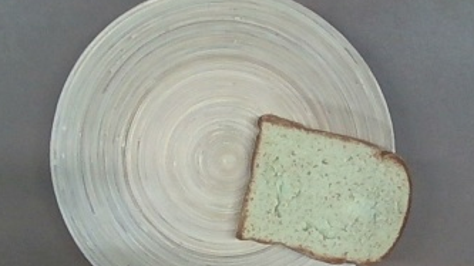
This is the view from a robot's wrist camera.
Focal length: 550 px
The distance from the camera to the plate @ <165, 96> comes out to 50 centimeters.
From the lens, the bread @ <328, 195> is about 48 centimeters away.
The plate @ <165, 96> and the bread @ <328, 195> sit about 17 centimeters from each other.
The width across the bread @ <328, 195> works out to 14 centimeters.
